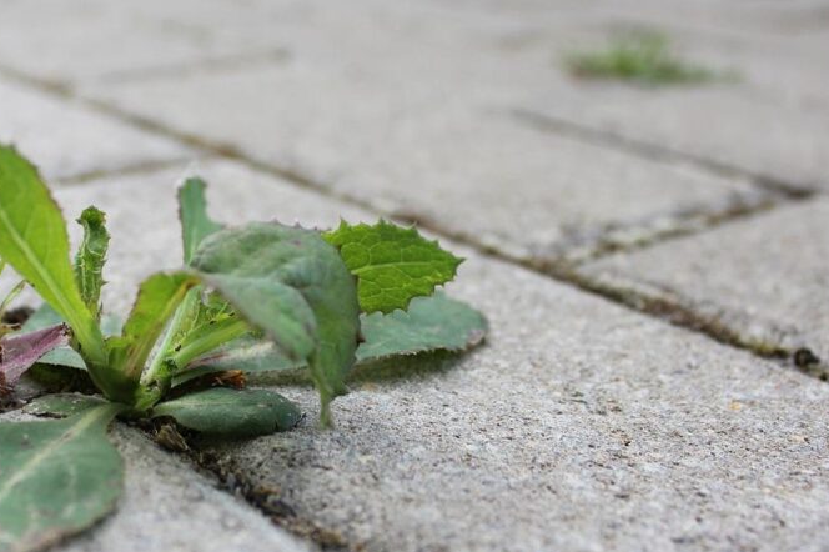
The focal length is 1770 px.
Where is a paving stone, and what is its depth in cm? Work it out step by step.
Location: (435, 156)
Edge pixels: (101, 89), (757, 196)
Size in the image = √((757 − 101)² + (196 − 89)²) = 665 px
Real size ≈ 18.6 cm
Distance = focal length × real size / size in the image = 1770 × 18.6 / 665 = 49.5 cm
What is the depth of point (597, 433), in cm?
30.8
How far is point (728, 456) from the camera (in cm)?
30.1
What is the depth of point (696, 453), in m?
0.302
